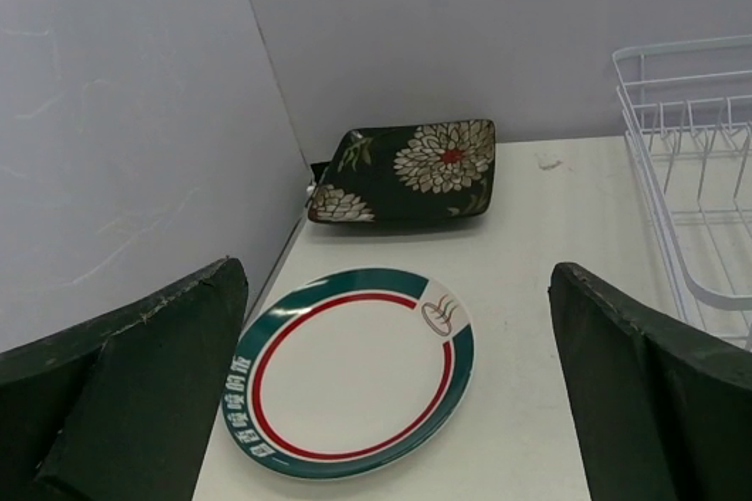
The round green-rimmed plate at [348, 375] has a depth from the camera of 0.435 m.
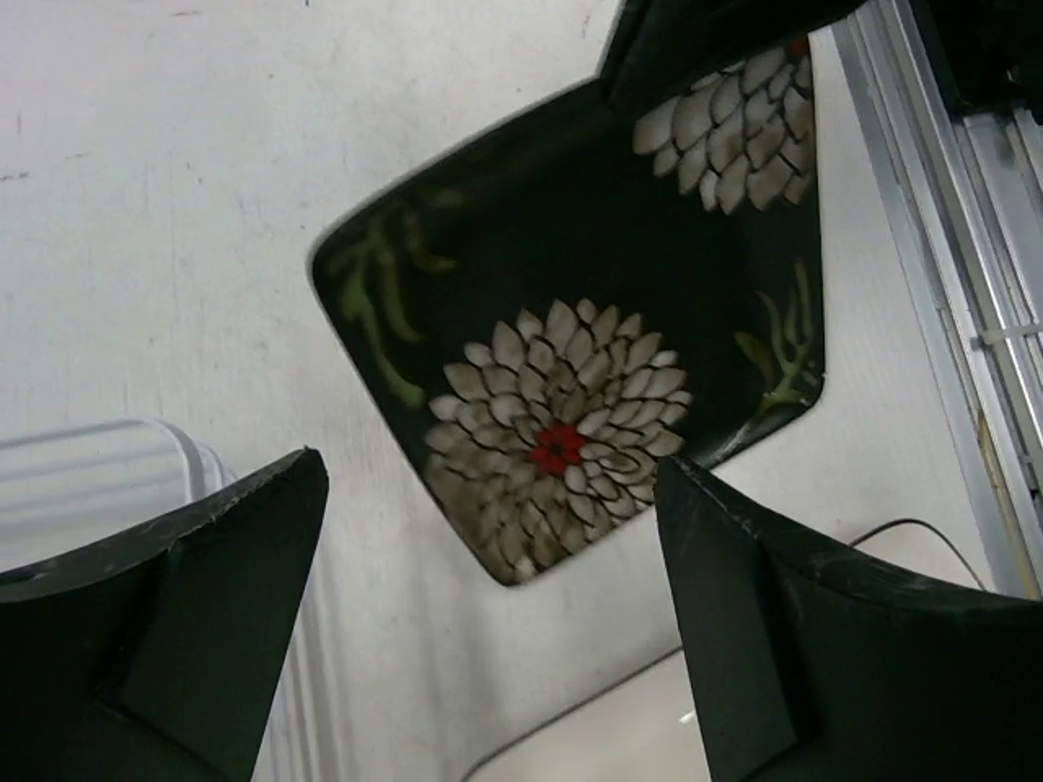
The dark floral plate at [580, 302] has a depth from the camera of 0.254 m.
